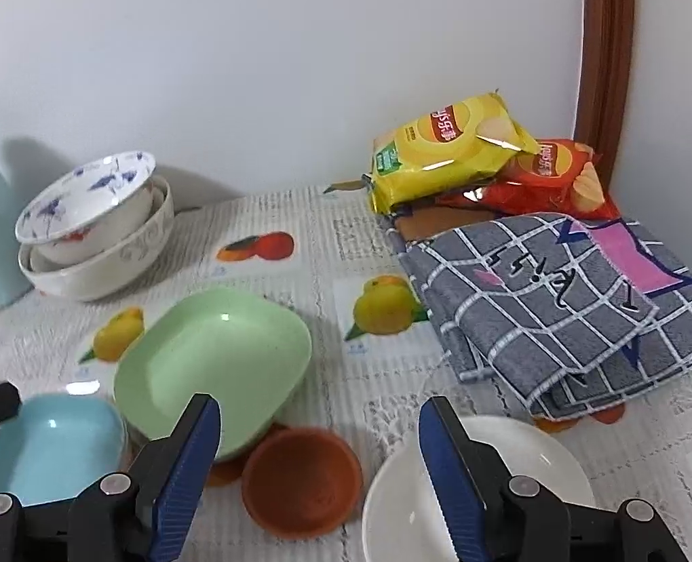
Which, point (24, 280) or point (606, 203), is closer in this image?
point (606, 203)

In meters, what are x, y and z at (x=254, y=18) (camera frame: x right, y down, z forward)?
(-0.099, -0.301, 0.401)

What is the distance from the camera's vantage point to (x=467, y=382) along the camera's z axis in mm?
288

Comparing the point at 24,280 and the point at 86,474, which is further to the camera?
the point at 24,280

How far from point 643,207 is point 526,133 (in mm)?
275

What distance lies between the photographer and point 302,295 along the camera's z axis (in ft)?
1.238

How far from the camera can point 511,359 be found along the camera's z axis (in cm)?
24.2

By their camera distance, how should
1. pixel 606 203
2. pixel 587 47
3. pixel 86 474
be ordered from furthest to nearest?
pixel 587 47 > pixel 606 203 > pixel 86 474

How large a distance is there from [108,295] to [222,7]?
348 millimetres

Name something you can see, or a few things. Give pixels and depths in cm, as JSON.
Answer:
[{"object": "green plate", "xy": [216, 365], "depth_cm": 32.3}, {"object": "brown bowl", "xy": [302, 478], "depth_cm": 23.9}]

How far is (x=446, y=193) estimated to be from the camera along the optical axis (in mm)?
437

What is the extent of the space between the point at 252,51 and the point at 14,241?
372mm

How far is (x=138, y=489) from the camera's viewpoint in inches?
2.58

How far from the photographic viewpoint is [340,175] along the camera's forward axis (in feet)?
1.780

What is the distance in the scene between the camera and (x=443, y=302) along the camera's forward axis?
1.001 ft

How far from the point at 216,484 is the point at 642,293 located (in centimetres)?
37.2

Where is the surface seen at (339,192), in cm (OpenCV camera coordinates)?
(-0.7, -11.0, 51.3)

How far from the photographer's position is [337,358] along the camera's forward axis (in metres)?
0.323
